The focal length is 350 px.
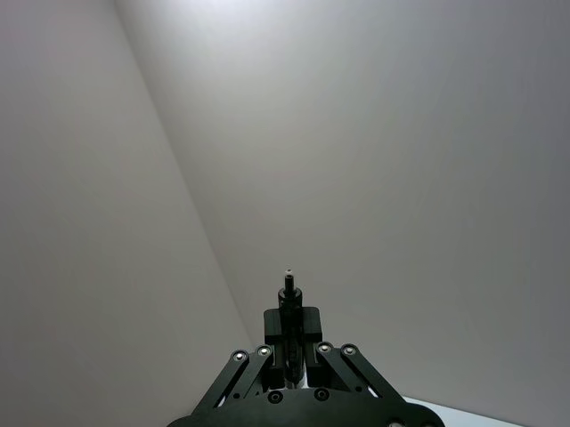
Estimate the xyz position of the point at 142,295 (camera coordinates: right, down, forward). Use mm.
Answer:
(-302, 178, 756)

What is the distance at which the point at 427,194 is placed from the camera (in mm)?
513

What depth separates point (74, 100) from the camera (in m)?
0.670

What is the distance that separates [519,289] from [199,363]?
0.712m

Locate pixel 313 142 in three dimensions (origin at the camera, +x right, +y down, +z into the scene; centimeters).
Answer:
(5.3, -12.4, 61.0)

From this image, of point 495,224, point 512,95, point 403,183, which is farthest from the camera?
point 403,183

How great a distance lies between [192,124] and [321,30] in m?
0.402

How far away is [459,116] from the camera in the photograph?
0.444 meters

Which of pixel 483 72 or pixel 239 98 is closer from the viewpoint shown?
pixel 483 72

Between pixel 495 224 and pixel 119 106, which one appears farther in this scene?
pixel 119 106

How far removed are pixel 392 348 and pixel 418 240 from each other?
0.834 feet

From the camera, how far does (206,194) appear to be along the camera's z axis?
2.962 feet

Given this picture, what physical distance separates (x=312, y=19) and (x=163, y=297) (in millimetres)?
639

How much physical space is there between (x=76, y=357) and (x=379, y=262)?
58.3cm

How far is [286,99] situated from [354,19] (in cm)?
17.3

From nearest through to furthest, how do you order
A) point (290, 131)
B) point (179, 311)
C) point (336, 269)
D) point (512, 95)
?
point (512, 95) → point (290, 131) → point (336, 269) → point (179, 311)

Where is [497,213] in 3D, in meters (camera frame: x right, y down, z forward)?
(0.281, 0.000, 0.456)

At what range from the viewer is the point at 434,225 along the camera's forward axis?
0.523 m

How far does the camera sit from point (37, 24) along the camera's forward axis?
626 millimetres

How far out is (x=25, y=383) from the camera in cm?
58.5

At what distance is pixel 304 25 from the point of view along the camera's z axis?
530 millimetres

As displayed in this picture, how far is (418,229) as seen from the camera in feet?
1.784

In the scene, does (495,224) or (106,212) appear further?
(106,212)
